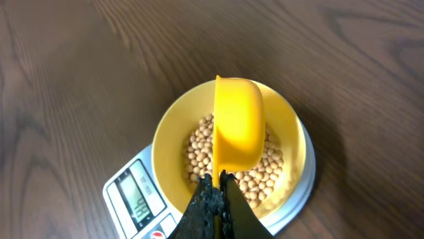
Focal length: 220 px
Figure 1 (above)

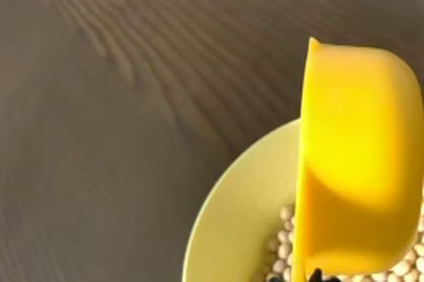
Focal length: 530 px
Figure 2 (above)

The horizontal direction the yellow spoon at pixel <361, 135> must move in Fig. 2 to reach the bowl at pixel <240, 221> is left.
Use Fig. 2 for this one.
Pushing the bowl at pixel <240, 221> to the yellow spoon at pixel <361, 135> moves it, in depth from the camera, closer
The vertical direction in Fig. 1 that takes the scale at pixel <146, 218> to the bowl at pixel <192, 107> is up.
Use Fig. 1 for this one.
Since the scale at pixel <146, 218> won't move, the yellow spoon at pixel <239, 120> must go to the left in the image to meet it.
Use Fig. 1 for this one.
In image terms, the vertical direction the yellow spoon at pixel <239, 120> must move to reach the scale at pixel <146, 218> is down.
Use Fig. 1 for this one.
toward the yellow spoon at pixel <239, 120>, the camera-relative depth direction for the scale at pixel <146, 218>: closer
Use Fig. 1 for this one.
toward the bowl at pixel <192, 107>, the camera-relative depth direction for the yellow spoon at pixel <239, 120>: farther
